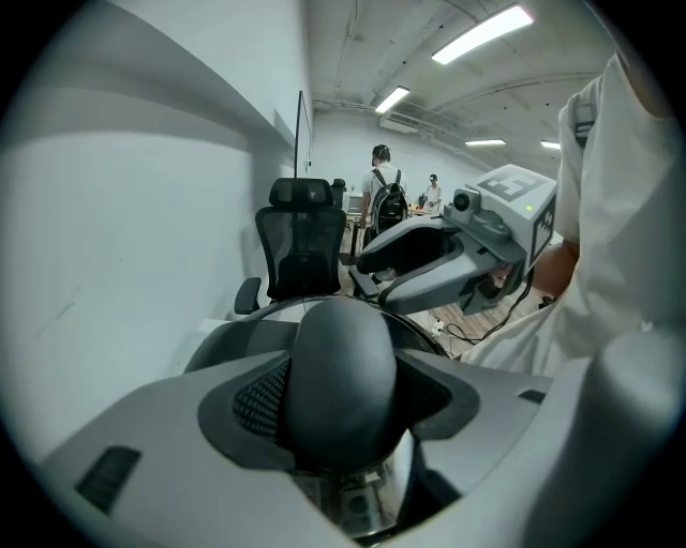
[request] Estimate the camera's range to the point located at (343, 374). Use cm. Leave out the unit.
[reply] 8.4
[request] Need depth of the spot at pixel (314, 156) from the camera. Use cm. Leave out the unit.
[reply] 346.8
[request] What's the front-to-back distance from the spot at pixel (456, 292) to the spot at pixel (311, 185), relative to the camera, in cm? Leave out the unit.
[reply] 72.0
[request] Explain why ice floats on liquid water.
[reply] Ice floats because water expands as it freezes, making ice less dense than liquid water.
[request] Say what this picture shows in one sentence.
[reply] It shows a wide-angle view past grey gripper parts into a bright room with a black office chair, several people and another gripper device.
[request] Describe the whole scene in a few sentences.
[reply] A fisheye view shows a white-walled room with bright ceiling lights, a black mesh office chair and people in the background, one wearing a backpack. In the foreground are grey gripper parts and a large rounded dark object. On the right, a person in light clothing is next to another grey and white gripper device with a small camera on it.
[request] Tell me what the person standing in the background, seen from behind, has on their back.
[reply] A dark backpack
